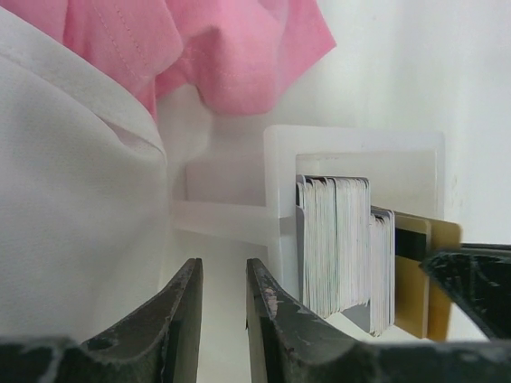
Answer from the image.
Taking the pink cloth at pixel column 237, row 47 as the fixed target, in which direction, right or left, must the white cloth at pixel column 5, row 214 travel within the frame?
Right.

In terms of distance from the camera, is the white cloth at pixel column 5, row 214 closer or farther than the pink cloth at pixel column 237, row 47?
Closer.

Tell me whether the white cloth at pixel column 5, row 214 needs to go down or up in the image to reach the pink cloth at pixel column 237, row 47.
Up.

